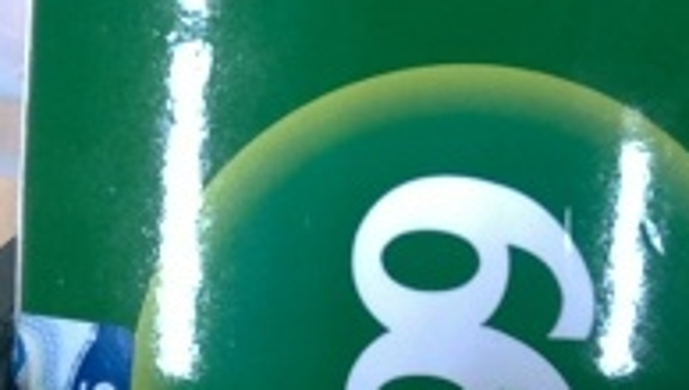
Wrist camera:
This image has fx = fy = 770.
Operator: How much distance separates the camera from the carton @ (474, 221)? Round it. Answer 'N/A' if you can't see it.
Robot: I'd estimate 7 cm.
